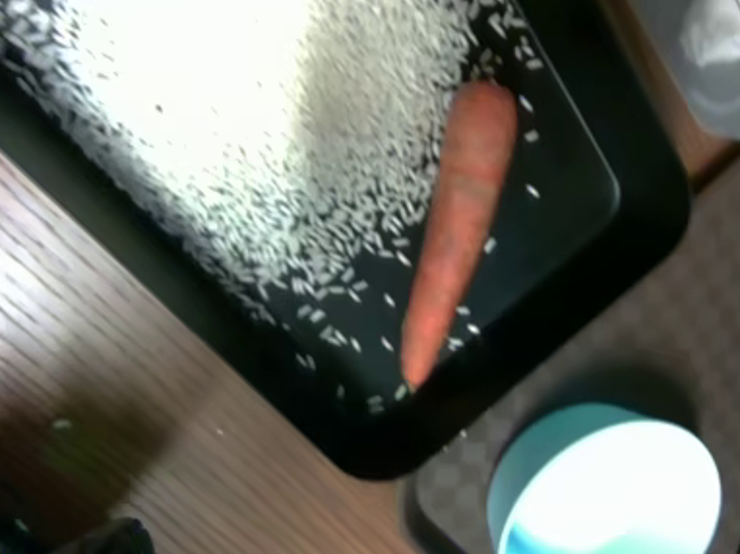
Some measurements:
the carrot - width (mm) = 24
the carrot measured length (mm) = 122
the black tray at (584, 237) compared to the carrot, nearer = carrot
